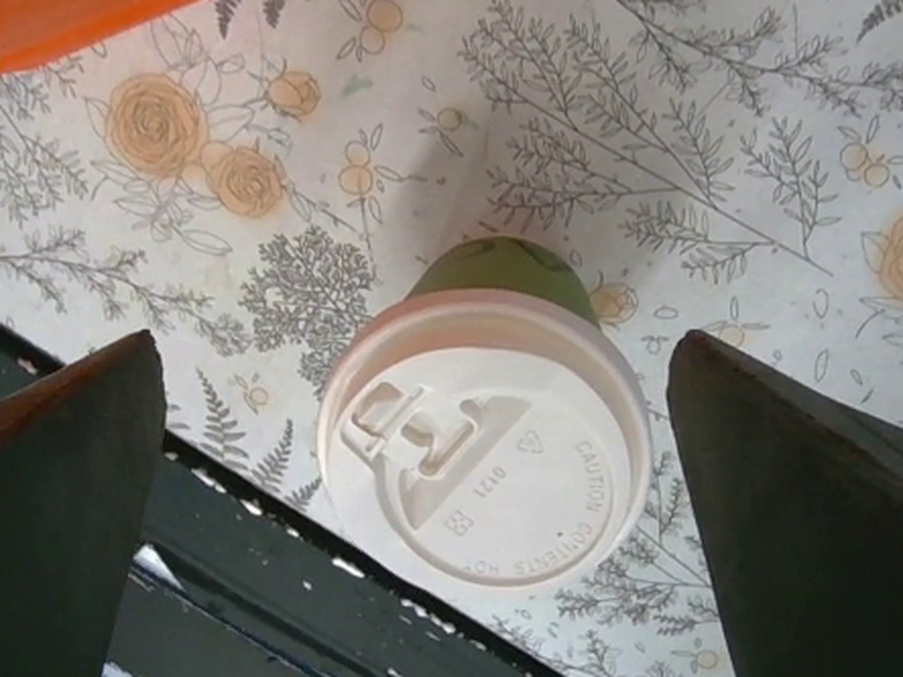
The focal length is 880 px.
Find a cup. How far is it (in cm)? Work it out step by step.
Pixel: (485, 425)
Edge pixels: (337, 512), (619, 353)
Apparent size = √((619 - 337)² + (512 - 353)²) = 324 px
Actual size ≈ 8.6 cm
Distance from the camera = focal length · actual size / apparent size = 880 · 8.6 / 324 = 23.4 cm
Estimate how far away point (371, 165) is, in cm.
32.9
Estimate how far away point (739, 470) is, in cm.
11.6
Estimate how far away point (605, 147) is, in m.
0.314
